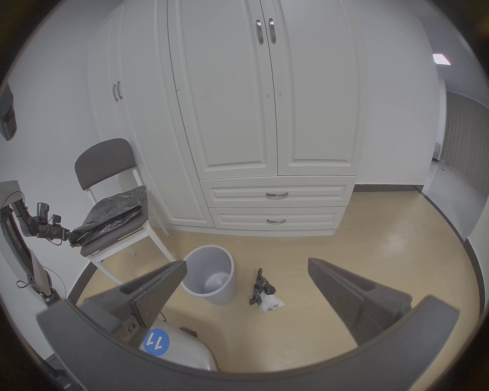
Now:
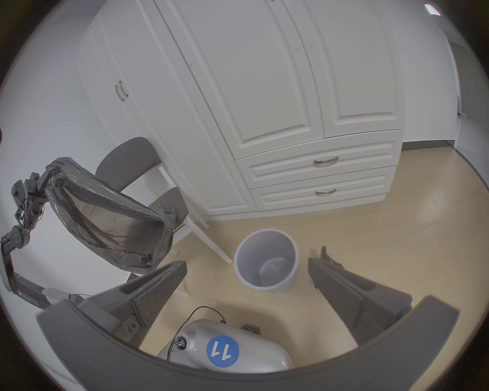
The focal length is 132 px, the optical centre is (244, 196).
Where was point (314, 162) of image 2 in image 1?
[266, 194]
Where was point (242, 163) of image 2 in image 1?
[205, 184]
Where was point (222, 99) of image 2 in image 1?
[197, 127]
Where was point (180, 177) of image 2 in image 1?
[150, 183]
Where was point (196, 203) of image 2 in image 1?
[161, 210]
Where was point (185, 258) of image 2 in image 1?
[141, 260]
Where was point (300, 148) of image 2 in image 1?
[255, 180]
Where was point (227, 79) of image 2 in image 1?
[203, 111]
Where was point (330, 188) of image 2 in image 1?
[280, 218]
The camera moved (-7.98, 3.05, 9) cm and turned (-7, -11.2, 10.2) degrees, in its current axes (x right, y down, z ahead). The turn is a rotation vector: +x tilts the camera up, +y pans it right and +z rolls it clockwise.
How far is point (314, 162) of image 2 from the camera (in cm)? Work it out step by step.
In image 1: (266, 194)
Lens distortion: too large to triangulate
Depth ≈ 52.3 cm
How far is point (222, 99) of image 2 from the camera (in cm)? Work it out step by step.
In image 1: (197, 127)
Lens distortion: too large to triangulate
Depth ≈ 42.7 cm
